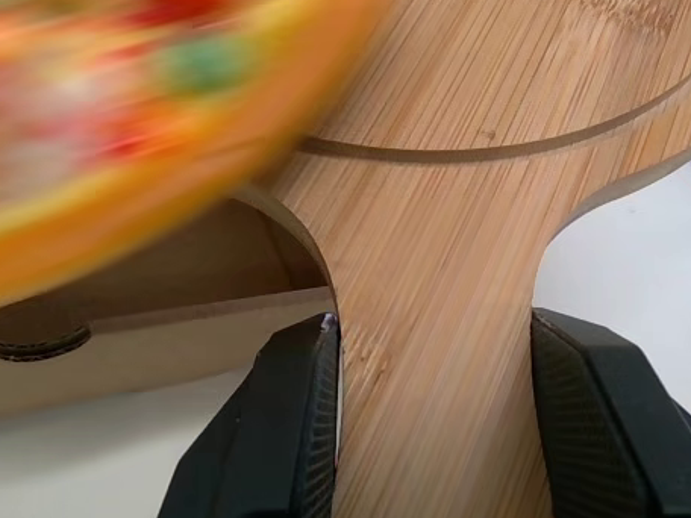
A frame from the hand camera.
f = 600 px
[request] How far does the point at (x=538, y=506) lie from the point of view of this shot?
[reply] about 3.2 inches
[request] the point at (x=426, y=256) or the point at (x=31, y=420) nearer to camera
[reply] the point at (x=426, y=256)
[request] Of the two, the point at (x=499, y=108) and the point at (x=405, y=382), which one is farther back?
[reply] the point at (x=499, y=108)
[request] the depth at the point at (x=281, y=111)?
[reply] about 4.2 inches
[request] Where along the depth axis is the point at (x=679, y=79), counting from the camera?
[reply] about 5.0 inches
[request] Distance between the point at (x=281, y=111) and the point at (x=405, y=382) please
[reply] about 2.0 inches
